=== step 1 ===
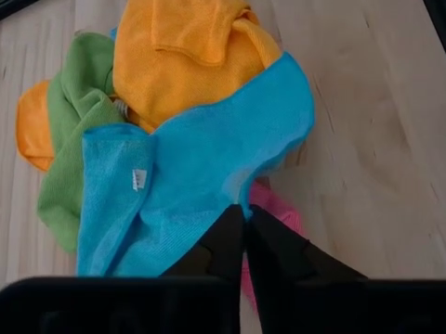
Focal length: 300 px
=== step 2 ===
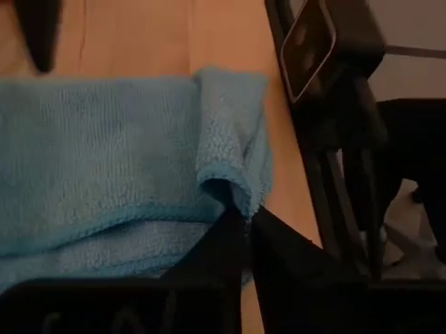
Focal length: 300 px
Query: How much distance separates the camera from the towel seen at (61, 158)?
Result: 12.9 centimetres
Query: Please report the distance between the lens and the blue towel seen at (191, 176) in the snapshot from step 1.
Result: 33.4 centimetres
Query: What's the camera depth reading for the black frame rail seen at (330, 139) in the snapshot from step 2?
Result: 15.3 centimetres
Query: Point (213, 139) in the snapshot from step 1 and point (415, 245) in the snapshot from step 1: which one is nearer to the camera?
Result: Point (415, 245) in the snapshot from step 1
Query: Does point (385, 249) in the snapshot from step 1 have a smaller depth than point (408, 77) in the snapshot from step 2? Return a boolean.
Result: True
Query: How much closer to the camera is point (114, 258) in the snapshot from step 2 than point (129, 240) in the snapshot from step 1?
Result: 19.8 centimetres
